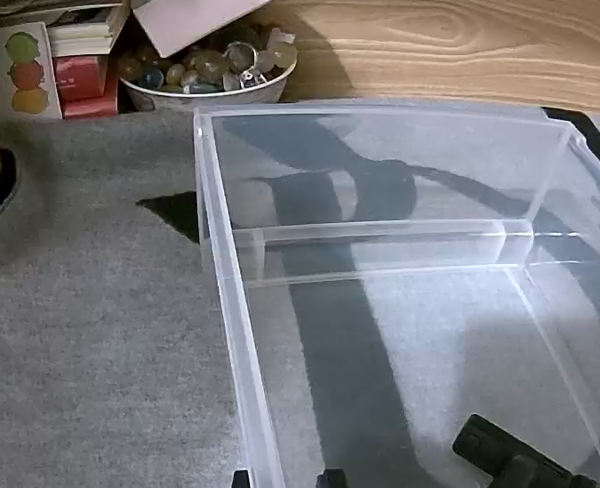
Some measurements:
(1) Camera-to-surface at x=509, y=430 range in metres?
Solution: 0.187 m
(2) The surface at x=297, y=426 is how far from the camera in metres?
Solution: 0.181 m
(3) Estimate the camera's range to the surface at x=170, y=198. Measure in metres.
Solution: 0.262 m
(4) How much distance separates the camera from the surface at x=487, y=474 in metres?
Solution: 0.172 m
(5) how far between the surface at x=487, y=474 and the surface at x=170, y=198
Measure in metres.
Solution: 0.188 m
